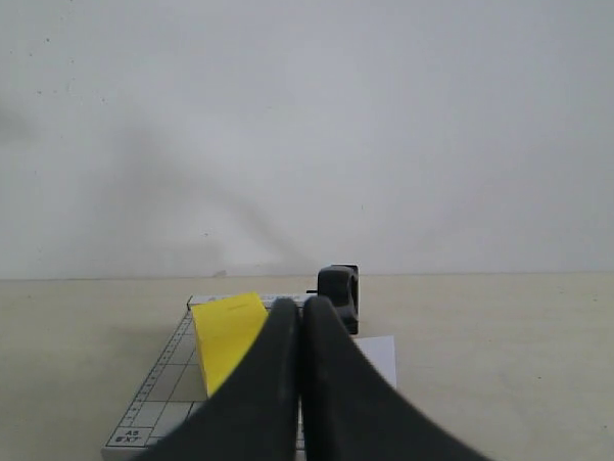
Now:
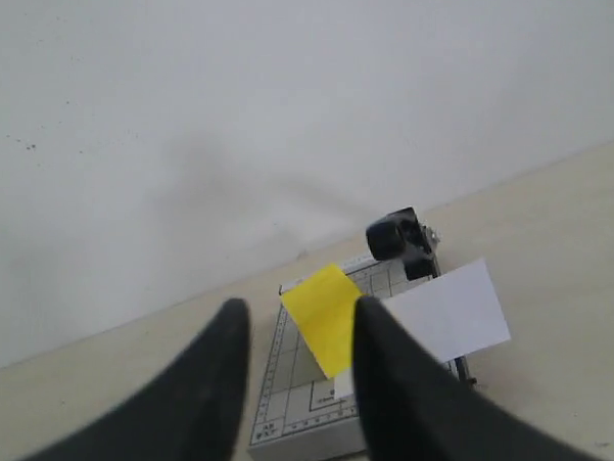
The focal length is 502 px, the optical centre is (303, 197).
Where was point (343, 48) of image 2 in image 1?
[334, 99]
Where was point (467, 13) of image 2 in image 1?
[451, 114]
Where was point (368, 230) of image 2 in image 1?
[320, 272]
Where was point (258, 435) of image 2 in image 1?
[118, 439]
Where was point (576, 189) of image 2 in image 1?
[489, 304]
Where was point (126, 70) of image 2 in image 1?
[121, 33]
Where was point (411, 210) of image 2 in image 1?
[355, 268]
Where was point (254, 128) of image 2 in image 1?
[224, 137]
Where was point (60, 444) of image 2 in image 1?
on the gripper
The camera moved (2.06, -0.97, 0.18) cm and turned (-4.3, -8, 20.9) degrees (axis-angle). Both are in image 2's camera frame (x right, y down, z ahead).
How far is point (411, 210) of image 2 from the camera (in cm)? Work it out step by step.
Same point in image 1: (355, 268)
Lens distortion: small
Corrected for the turn = (355, 268) rotated by (4.3, 8, -20.9) degrees = (441, 196)
Disparity in x = 441 − 411 = 30 px
Pixels from centre = 441 − 303 = 138 px
Depth = (focal length × move right − pixels from centre × move ahead) / disparity = (502 × 2.06 − 138 × 0.18) / 30 = (1034.12 − 24.84) / 30 = 1009.28 / 30 = 33.6 cm
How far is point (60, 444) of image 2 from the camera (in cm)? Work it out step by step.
Same point in image 1: it moves with the camera, so can't triangulate
Estimated depth ≈ 6.3 cm
